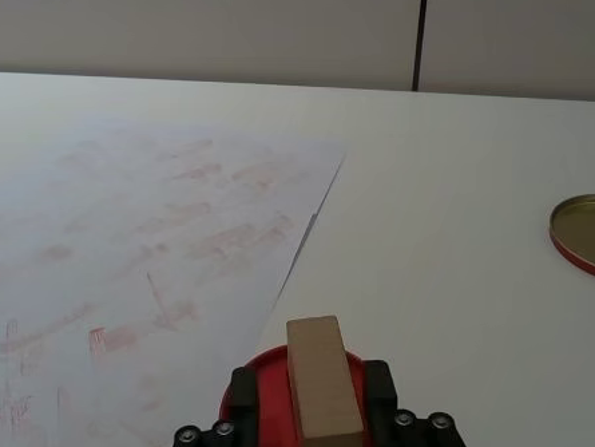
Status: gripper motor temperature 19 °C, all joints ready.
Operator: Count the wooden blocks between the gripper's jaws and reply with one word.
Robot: One
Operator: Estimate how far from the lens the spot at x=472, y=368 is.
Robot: 231 mm
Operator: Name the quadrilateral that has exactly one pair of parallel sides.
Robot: A trapezoid (or trapezium)
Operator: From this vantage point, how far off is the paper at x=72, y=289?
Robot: 271 mm
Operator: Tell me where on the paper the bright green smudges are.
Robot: The smudges on the paper are reddish, not green.
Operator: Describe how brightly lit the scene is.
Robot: The scene is rather dim, with soft, muted light.
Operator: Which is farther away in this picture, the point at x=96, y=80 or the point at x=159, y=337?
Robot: The point at x=96, y=80
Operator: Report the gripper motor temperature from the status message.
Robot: The gripper motor temperature is 19 °C.
